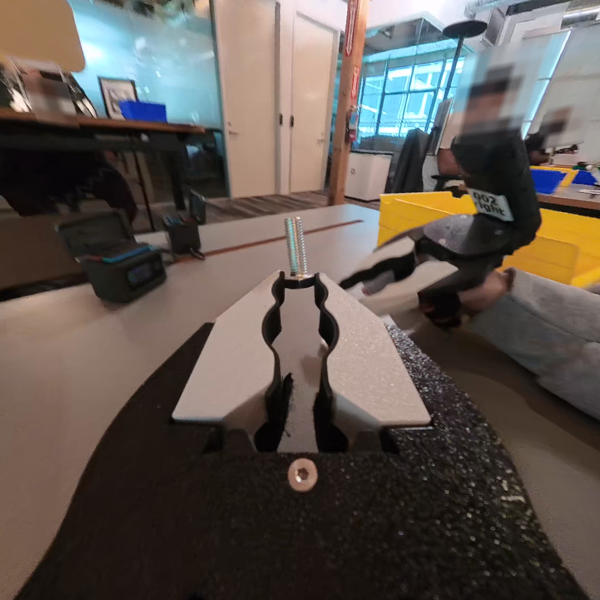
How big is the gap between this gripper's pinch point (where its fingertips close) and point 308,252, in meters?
0.333

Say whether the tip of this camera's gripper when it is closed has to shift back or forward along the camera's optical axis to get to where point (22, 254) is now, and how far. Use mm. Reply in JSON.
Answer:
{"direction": "forward", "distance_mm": 203}

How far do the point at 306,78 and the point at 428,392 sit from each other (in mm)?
5327

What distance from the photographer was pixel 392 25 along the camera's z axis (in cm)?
380.7

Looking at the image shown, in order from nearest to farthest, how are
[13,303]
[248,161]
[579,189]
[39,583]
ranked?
[39,583] < [13,303] < [579,189] < [248,161]

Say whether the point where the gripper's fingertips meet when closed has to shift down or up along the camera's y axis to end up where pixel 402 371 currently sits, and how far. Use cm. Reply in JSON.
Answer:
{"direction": "down", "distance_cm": 3.7}

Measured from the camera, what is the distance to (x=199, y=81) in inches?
125.12

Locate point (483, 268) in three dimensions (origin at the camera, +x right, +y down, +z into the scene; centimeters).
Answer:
(14.5, -2.5, 19.9)

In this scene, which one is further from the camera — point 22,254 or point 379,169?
point 379,169

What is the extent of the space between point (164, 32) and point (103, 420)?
4251 millimetres

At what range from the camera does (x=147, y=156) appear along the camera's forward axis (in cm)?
320.6

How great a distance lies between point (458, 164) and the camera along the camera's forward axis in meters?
0.206

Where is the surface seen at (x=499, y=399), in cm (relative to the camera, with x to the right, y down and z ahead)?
(16.8, 8.4, 21.1)

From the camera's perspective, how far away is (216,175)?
3.831m

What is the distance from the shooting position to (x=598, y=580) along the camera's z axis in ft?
0.401

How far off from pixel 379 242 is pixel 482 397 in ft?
1.101

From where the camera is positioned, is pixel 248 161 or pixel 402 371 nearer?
pixel 402 371

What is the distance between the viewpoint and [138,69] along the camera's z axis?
2.775 meters

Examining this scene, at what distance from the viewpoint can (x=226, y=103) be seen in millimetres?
3454

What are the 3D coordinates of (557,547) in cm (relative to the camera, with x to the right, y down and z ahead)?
(13.5, 13.0, 13.2)

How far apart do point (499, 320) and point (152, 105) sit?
77.80 inches

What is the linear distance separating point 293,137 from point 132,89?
2.943m

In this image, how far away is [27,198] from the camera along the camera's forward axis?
1.216m

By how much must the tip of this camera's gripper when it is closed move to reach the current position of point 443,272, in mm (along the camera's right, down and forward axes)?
(120, -8, 58)

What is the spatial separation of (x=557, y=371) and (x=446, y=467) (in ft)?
0.799

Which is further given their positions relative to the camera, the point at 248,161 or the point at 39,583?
the point at 248,161

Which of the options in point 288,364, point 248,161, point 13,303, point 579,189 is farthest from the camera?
point 248,161
